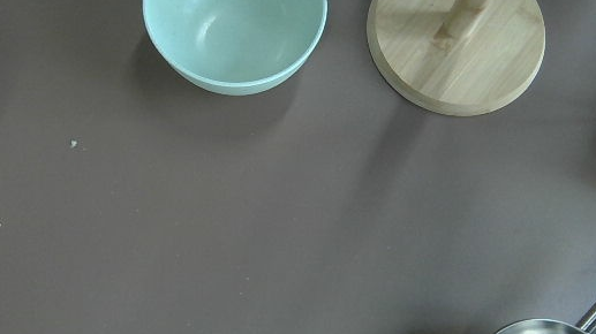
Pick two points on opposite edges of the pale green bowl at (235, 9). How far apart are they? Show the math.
Actual size ≈ 13.1 cm
Opposite edges: (144, 17), (325, 17)
Size in pixels = 325 − 144 = 181 px
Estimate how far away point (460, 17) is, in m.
0.417
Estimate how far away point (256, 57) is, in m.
0.430
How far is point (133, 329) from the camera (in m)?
0.389
